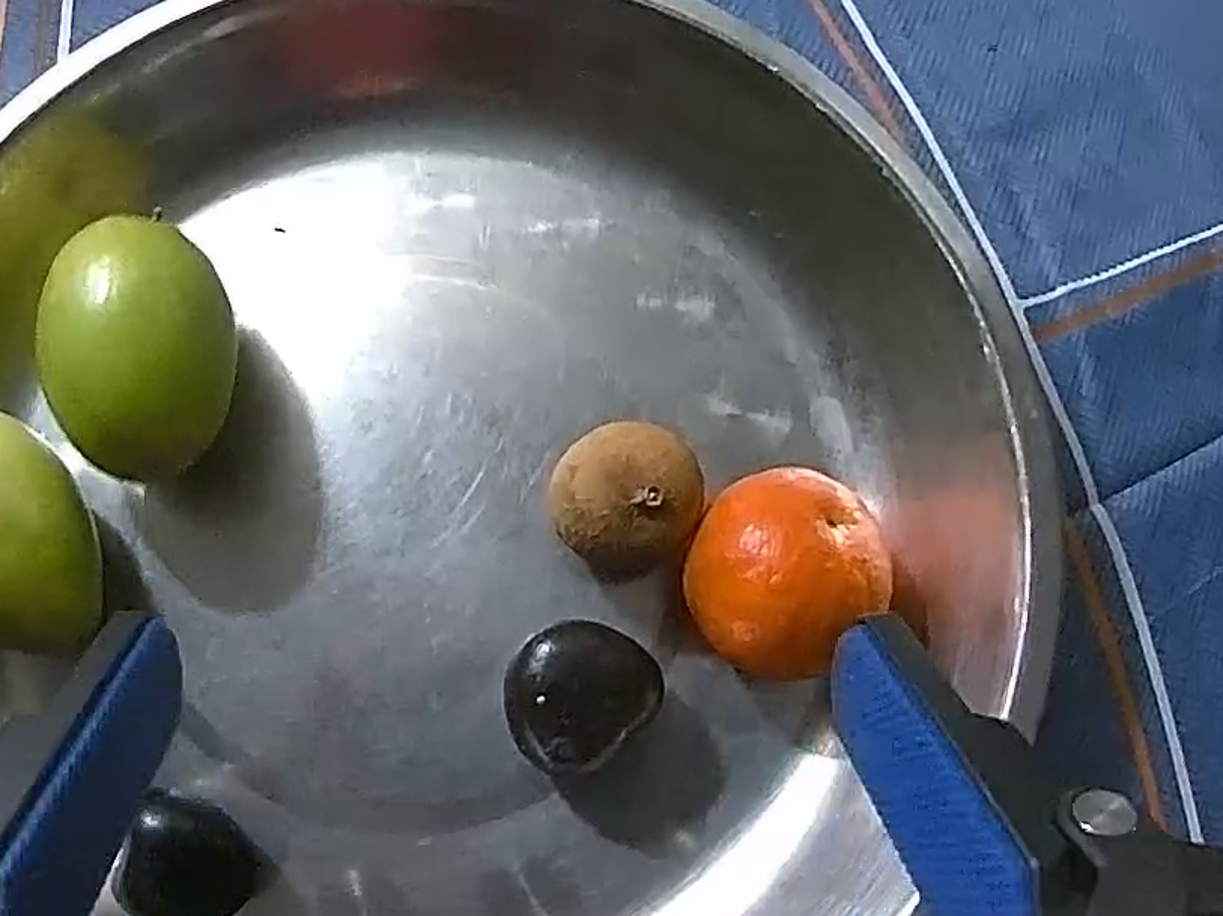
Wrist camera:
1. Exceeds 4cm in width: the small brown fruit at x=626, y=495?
No.
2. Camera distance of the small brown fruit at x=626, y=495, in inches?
Estimated at 5.8in.
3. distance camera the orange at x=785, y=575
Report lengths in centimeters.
Approximately 13.5cm.
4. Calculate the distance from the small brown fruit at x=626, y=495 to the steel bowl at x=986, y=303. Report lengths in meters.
Roughly 0.073m in a straight line.
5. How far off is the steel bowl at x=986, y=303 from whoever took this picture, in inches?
About 5.8in from the camera.
